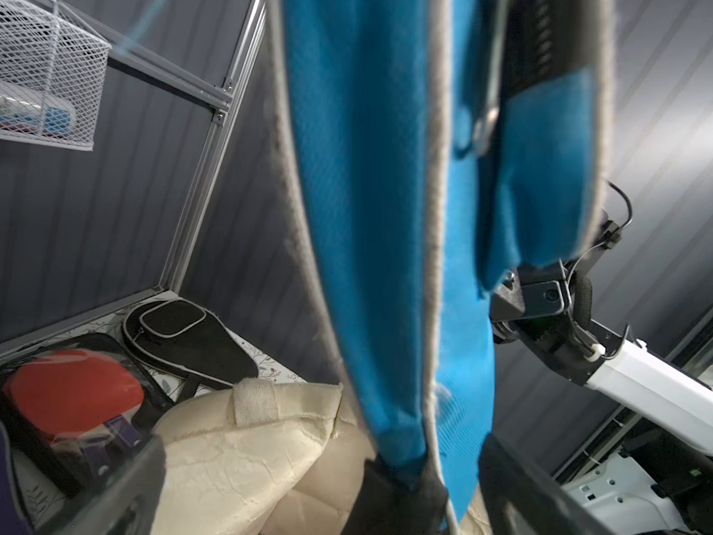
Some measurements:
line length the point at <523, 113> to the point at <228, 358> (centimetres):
66
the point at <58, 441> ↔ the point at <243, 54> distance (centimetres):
69
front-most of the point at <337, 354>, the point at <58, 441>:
point at <337, 354>
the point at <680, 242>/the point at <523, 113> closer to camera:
point at <523, 113>
